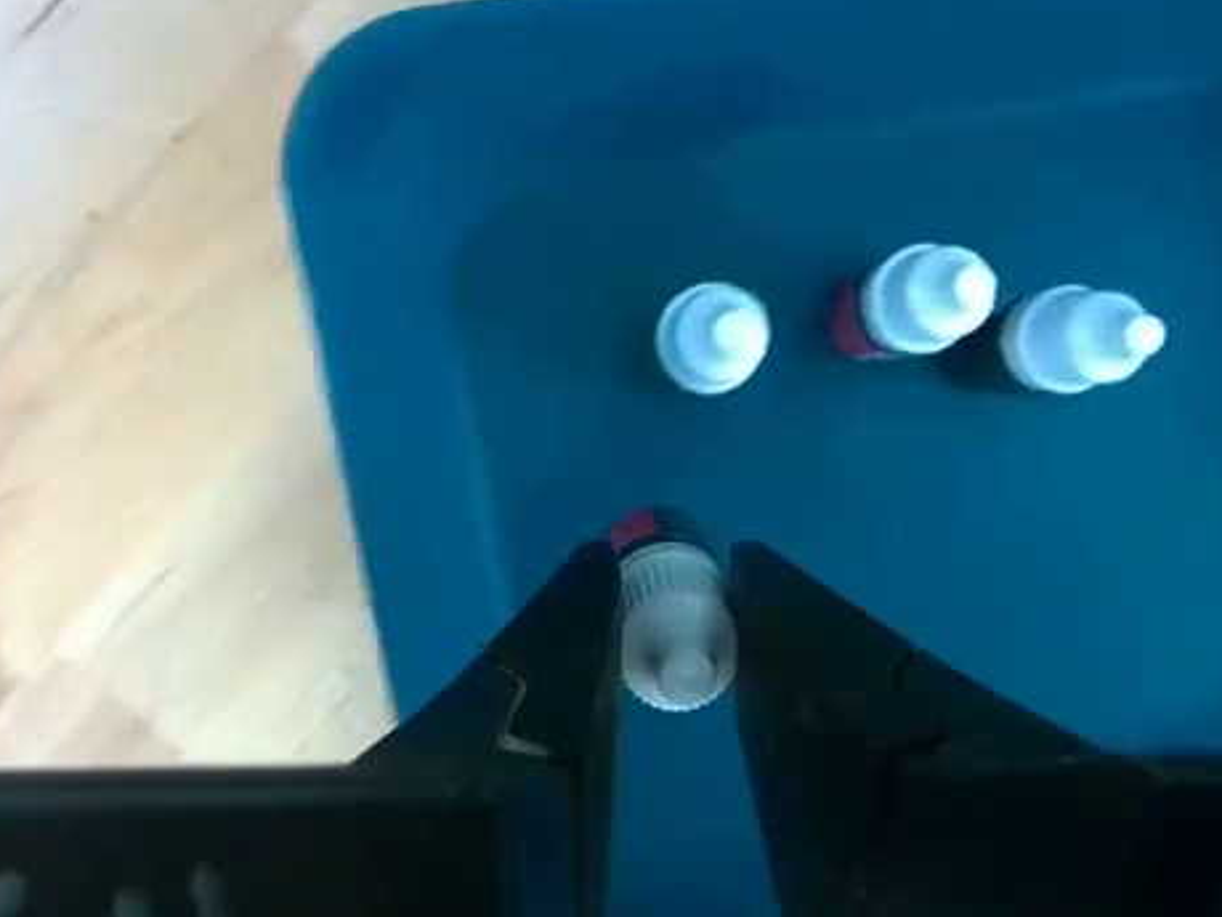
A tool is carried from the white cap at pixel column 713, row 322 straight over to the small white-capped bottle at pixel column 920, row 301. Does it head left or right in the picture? Right.
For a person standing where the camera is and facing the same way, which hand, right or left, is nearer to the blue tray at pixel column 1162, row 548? Right.
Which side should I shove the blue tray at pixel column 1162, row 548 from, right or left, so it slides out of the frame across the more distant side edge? Right.
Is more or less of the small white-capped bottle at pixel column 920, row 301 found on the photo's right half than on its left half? More.
